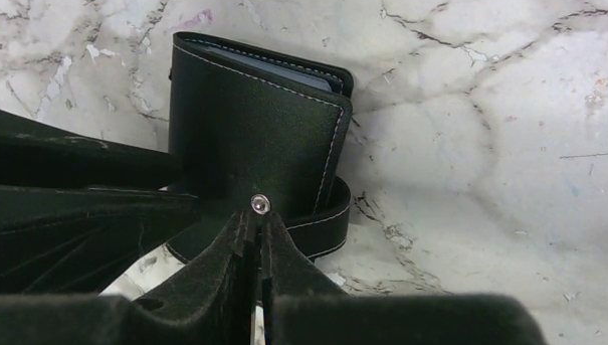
| depth of pixel <268, 54> | 16.4 centimetres |
| farther target (pixel <111, 217>, pixel <397, 160>) | Pixel <397, 160> |
| camera depth of pixel <473, 158> | 15.3 centimetres |
| estimated depth of pixel <320, 236> | 15.8 centimetres |
| greater camera distance (pixel <602, 191>, pixel <110, 99>) | Pixel <110, 99> |
| distance pixel <602, 191> to pixel <110, 99> | 20.5 centimetres |
